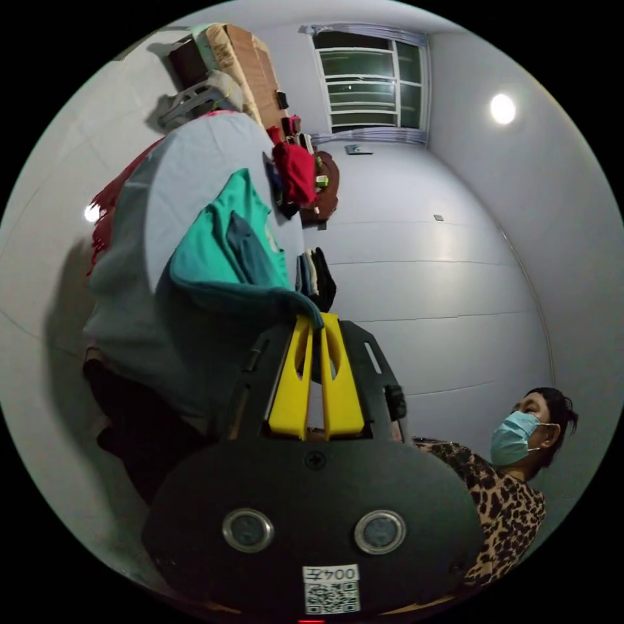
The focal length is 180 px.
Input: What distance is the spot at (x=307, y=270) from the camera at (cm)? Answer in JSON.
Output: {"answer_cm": 124}
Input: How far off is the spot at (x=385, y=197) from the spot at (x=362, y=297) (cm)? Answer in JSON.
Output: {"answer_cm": 150}
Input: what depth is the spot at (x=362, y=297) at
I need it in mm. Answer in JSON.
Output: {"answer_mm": 1581}
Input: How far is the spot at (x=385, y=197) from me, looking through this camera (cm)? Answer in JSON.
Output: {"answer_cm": 196}
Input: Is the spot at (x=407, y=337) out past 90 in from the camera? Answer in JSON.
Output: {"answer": false}
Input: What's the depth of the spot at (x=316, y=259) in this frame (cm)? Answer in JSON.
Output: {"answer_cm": 126}
